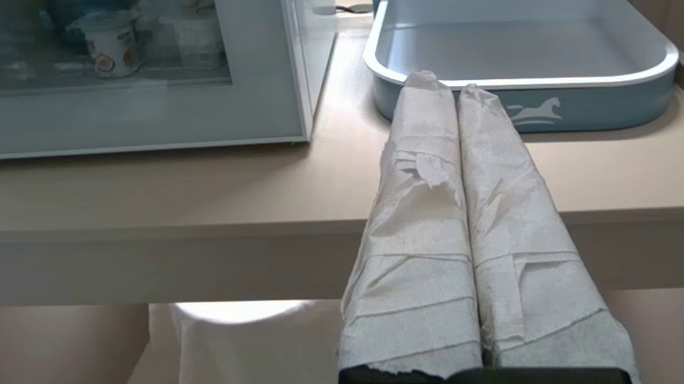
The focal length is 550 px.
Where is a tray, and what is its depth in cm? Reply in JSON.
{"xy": [556, 47], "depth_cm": 75.0}
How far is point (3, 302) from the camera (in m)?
0.527
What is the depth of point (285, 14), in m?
0.482
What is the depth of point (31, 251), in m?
0.481
